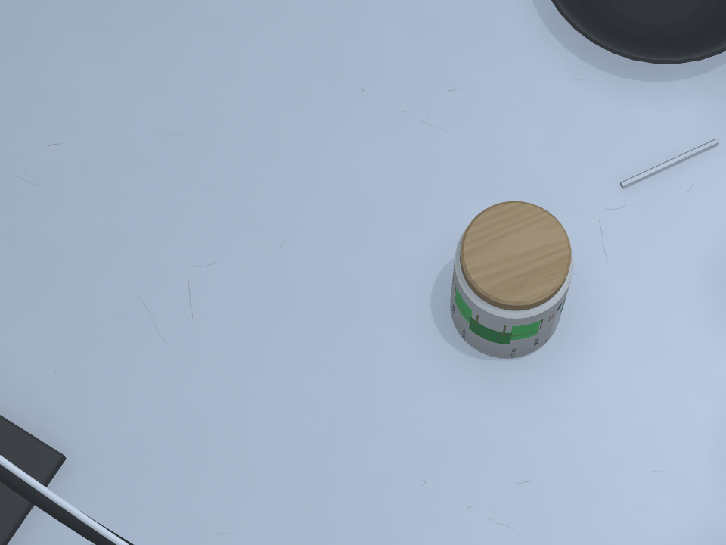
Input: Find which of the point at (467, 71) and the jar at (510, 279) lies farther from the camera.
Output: The point at (467, 71)
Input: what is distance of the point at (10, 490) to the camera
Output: Approximately 4 feet
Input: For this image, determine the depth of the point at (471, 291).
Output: Approximately 4 feet
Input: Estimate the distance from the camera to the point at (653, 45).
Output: Approximately 4 feet
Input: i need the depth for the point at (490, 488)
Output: Approximately 4 feet
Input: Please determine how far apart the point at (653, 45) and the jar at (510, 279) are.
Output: Approximately 1 foot
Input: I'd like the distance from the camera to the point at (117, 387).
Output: Approximately 4 feet
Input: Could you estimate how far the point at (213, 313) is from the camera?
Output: Approximately 4 feet
